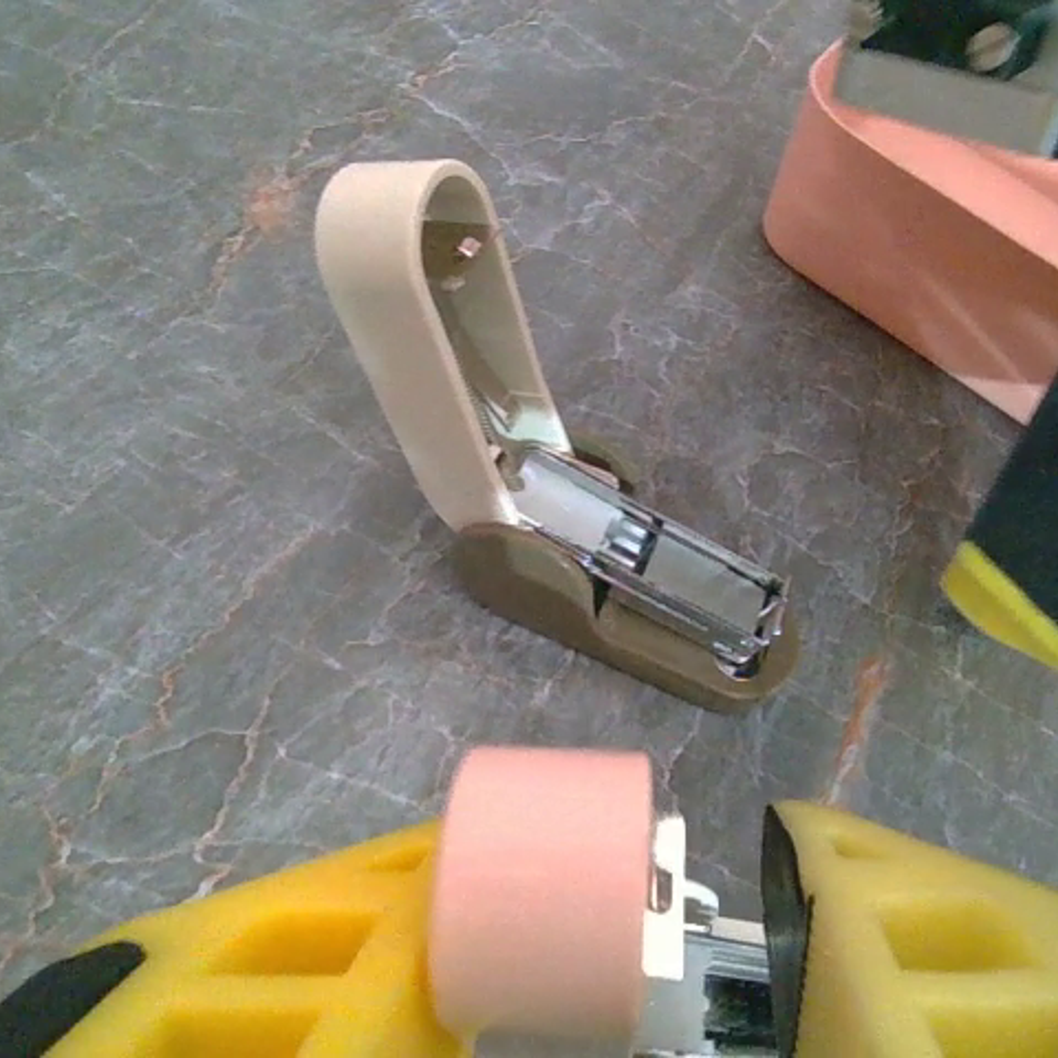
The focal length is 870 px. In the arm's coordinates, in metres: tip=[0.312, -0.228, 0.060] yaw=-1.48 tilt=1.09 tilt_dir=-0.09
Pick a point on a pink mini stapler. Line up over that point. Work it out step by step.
Pink mini stapler: at (543, 882)
Going straight down, the gripper lands at: (533, 932)
Offset right in the picture ~ -0.016 m
Offset up in the picture ~ -0.011 m (measured in the arm's xy plane; from this camera angle, the point appears above the landing spot)
Picture right, in the arm's axes = (cos(yaw), sin(yaw)) = (cos(-1.48), sin(-1.48)) = (0.091, -0.996)
Picture up, in the arm's axes = (-sin(yaw), cos(yaw)) = (0.996, 0.091)
Move = offset right * picture right + offset up * picture up = -0.016 * (0.091, -0.996) + (-0.011) * (0.996, 0.091) = (-0.012, 0.015) m
Goal = tip + move = (0.312, -0.228) + (-0.012, 0.015) = (0.300, -0.213) m
Length of the move = sqrt((-0.012)**2 + 0.015**2) = 0.019 m
Lined up before moving (within 0.02 m)? 0.019 < 0.02, so yes
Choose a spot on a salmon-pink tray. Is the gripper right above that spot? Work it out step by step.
Salmon-pink tray: at (964, 243)
Going straight down, the gripper lands at: (533, 932)
Offset right in the picture ~ 0.085 m
Offset up in the picture ~ 0.146 m
Picture right, in the arm's axes = (cos(yaw), sin(yaw)) = (cos(-1.48), sin(-1.48)) = (0.091, -0.996)
Picture up, in the arm's axes = (-sin(yaw), cos(yaw)) = (0.996, 0.091)
Move = offset right * picture right + offset up * picture up = 0.085 * (0.091, -0.996) + 0.146 * (0.996, 0.091) = (0.153, -0.071) m
Goal = tip + move = (0.312, -0.228) + (0.153, -0.071) = (0.465, -0.299) m
Length of the move = sqrt(0.153**2 + (-0.071)**2) = 0.169 m
Lined up (within 0.02 m)? 0.169 >= 0.02, so no
